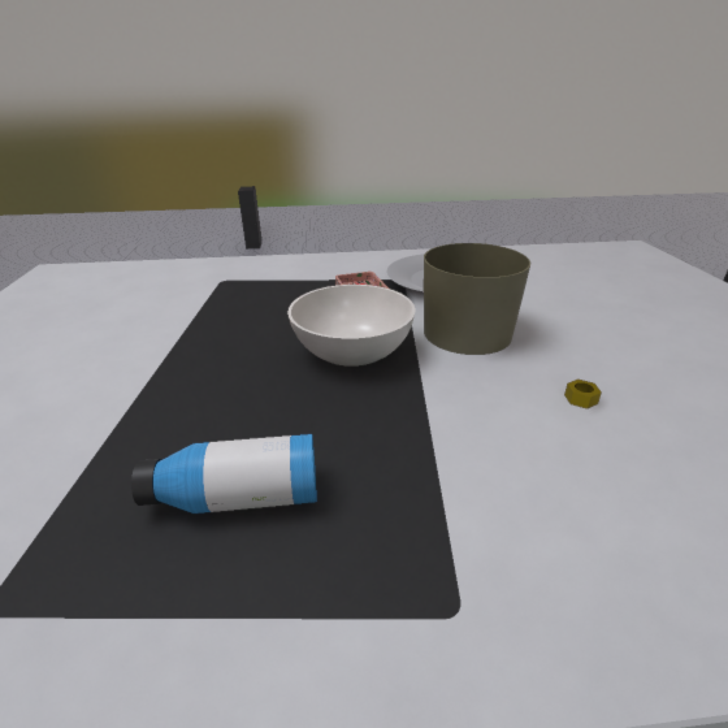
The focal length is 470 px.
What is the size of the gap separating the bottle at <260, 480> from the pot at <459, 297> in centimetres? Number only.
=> 22
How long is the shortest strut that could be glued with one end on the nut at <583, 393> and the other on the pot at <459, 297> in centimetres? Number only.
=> 9
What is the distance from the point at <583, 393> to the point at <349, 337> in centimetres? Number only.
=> 22
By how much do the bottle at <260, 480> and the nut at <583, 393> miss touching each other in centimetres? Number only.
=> 24
